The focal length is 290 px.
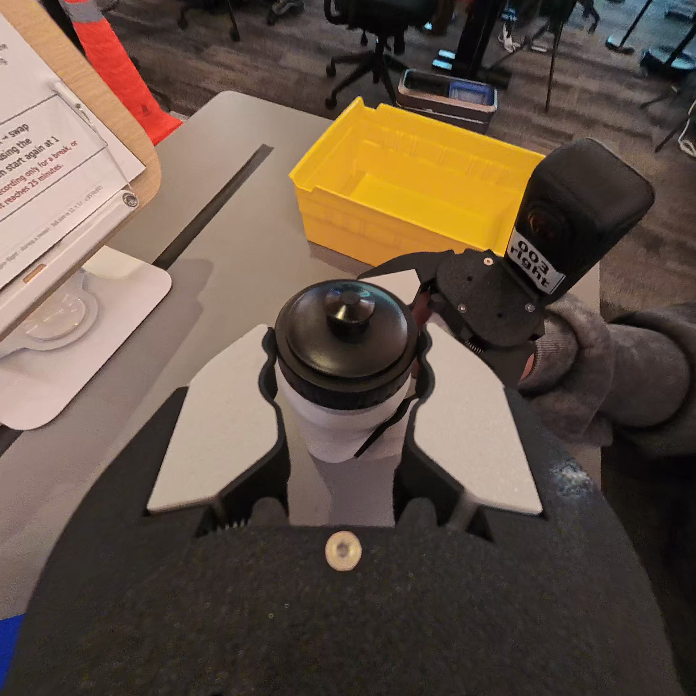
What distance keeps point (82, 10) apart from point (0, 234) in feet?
5.73

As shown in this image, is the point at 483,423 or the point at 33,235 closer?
the point at 483,423

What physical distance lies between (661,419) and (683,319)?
0.12m

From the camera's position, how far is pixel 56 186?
235mm

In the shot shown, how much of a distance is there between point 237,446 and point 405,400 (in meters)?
0.12

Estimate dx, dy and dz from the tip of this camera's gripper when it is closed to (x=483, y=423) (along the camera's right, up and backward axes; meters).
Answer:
(0.037, -0.030, 0.066)

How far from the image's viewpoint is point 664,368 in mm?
288

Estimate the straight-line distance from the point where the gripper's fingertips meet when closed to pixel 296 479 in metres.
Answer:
0.21

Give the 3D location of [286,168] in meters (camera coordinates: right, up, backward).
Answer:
(-0.106, 0.310, -0.503)

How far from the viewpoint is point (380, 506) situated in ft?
0.95

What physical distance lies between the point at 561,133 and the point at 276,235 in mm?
2378

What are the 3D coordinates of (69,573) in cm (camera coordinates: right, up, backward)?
(-4.7, -3.8, -5.0)

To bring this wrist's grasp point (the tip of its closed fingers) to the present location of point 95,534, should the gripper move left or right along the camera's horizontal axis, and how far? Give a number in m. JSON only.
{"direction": "left", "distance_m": 0.046}

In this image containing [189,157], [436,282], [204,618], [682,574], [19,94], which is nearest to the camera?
[204,618]

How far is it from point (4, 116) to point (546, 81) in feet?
10.37

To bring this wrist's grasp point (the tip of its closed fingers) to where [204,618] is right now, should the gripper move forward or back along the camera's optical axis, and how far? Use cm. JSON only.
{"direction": "back", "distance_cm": 10.1}

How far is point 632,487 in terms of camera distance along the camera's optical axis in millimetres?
349

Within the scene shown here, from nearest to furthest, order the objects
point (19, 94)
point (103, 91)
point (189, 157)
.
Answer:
point (19, 94) → point (103, 91) → point (189, 157)

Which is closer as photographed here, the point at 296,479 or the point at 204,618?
the point at 204,618

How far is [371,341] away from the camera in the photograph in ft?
0.40

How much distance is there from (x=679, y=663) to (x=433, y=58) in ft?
10.04

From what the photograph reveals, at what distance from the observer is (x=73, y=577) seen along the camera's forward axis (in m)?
0.05

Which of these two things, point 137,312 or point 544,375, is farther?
point 137,312

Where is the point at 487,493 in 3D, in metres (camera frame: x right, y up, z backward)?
(0.029, -0.031, -0.061)

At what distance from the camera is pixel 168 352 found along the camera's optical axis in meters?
0.34

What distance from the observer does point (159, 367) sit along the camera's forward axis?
1.097 ft

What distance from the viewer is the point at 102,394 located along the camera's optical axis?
31.6cm
